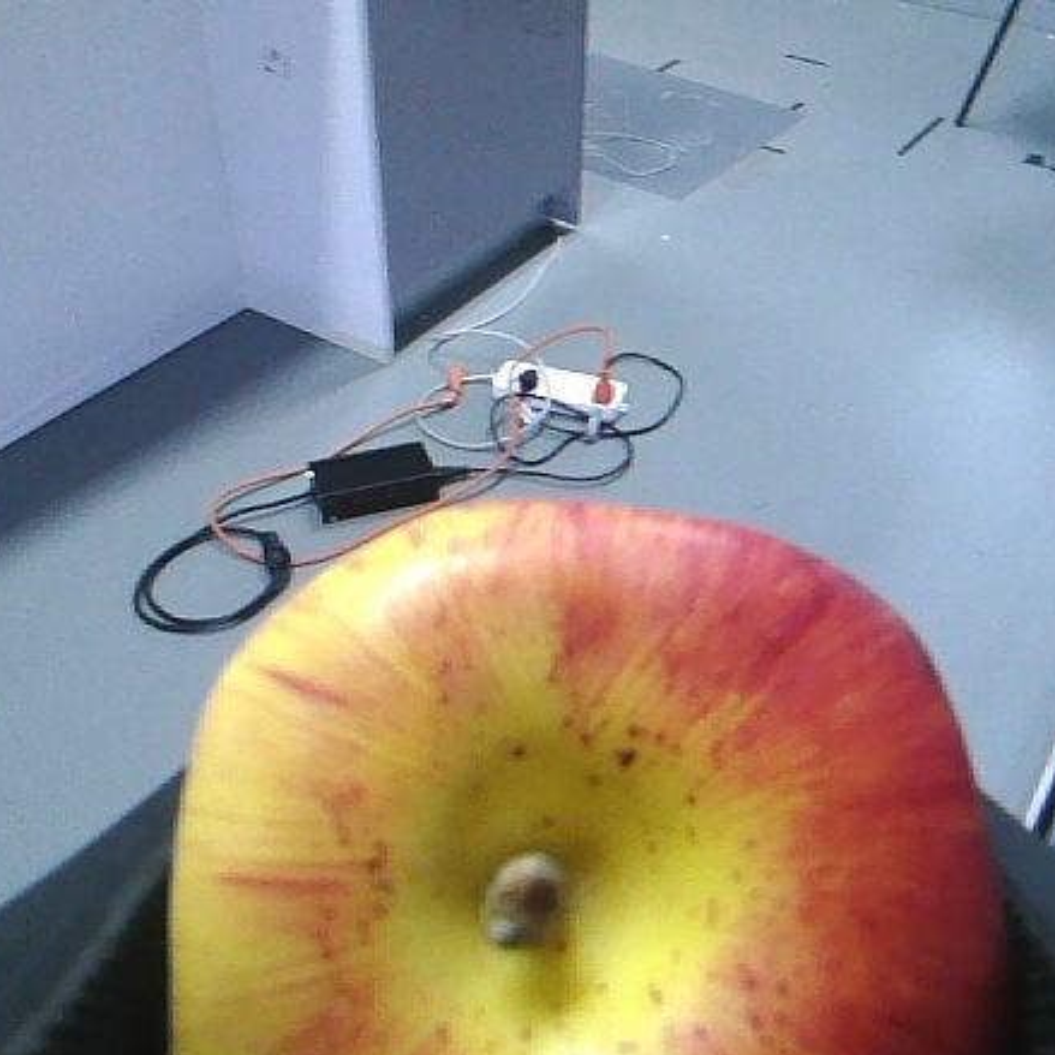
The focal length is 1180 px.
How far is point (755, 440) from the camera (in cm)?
194.4
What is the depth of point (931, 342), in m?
2.206
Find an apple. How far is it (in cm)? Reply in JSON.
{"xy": [587, 847], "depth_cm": 8.8}
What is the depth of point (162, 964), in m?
0.087
